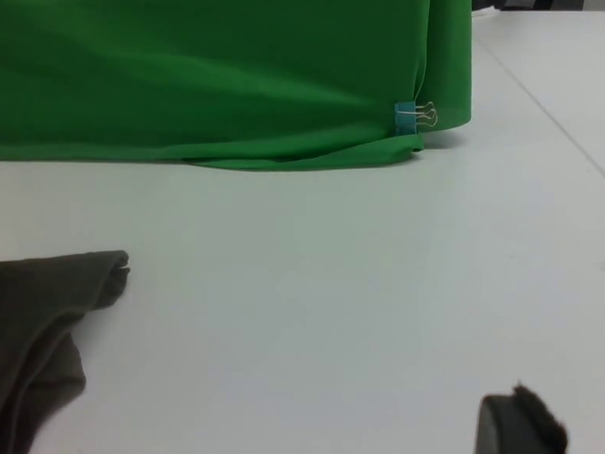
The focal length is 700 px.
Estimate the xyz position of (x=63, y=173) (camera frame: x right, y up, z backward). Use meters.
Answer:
(-0.218, 0.049, -0.653)

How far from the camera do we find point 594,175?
0.623 m

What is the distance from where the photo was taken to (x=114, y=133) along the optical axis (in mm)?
663

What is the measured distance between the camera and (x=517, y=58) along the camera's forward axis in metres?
0.979

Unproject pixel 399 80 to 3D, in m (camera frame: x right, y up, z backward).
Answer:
(0.088, 0.134, -0.647)

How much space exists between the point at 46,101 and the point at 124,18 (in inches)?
4.20

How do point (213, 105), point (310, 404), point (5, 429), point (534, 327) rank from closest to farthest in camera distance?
point (5, 429)
point (310, 404)
point (534, 327)
point (213, 105)

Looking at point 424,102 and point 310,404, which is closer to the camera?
point 310,404

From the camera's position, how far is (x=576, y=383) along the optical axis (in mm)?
380

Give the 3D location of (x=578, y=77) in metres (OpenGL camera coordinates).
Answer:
(0.347, 0.188, -0.889)

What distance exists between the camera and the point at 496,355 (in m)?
0.403

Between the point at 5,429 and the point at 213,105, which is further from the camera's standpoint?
the point at 213,105

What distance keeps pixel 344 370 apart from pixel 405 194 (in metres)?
0.240

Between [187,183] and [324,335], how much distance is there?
10.02 inches

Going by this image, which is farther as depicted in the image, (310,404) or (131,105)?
(131,105)

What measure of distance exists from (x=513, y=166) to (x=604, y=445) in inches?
13.69

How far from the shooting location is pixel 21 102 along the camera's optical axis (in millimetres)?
657

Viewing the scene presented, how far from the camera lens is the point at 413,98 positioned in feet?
2.171

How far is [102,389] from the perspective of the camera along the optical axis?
0.386 m

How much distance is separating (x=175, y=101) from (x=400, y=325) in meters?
0.329

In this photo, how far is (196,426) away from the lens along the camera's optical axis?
0.359 m

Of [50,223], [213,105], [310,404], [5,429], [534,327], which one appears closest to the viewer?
[5,429]

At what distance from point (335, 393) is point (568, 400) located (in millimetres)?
125
